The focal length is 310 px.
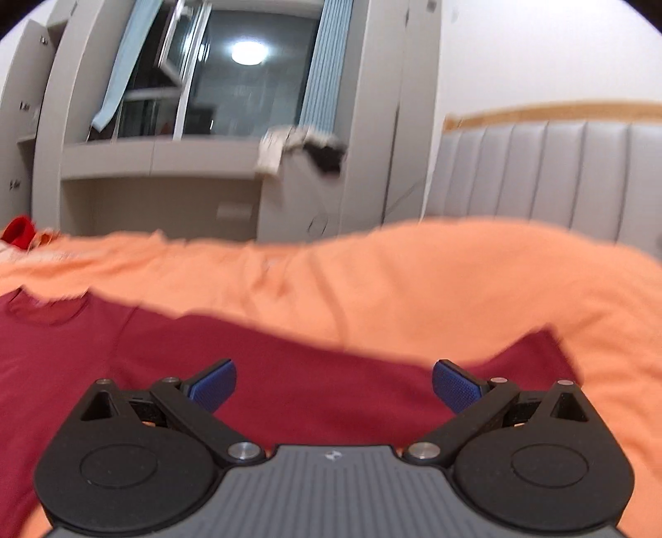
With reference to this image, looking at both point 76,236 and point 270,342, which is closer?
point 270,342

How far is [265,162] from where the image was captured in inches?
56.48

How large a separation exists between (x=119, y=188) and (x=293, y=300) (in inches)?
85.20

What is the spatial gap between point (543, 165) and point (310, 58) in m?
2.143

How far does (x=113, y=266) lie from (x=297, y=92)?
7.430 feet

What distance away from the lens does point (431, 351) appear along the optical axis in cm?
28.7

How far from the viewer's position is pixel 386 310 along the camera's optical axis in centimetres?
32.9

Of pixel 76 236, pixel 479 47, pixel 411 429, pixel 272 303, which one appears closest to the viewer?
pixel 411 429

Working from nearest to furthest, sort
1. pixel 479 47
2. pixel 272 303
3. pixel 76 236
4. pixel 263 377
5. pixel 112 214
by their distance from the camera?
1. pixel 263 377
2. pixel 272 303
3. pixel 479 47
4. pixel 76 236
5. pixel 112 214

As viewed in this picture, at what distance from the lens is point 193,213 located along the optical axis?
194.0 cm

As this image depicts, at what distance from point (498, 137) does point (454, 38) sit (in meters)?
1.097

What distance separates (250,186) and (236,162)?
0.516 meters

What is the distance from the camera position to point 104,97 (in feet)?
4.383

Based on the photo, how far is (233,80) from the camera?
6.264 feet

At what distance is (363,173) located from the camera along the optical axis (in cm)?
164.5

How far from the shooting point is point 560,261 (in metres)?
0.286

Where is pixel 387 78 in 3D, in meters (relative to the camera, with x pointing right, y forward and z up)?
(0.305, 1.492, 1.249)

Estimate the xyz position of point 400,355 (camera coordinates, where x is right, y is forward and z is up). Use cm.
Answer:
(6.3, 29.2, -6.3)

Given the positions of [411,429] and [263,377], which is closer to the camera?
[411,429]

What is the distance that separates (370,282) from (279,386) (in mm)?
180

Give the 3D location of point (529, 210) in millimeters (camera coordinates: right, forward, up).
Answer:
(575, 766, 240)

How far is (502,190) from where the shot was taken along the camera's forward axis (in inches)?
34.30
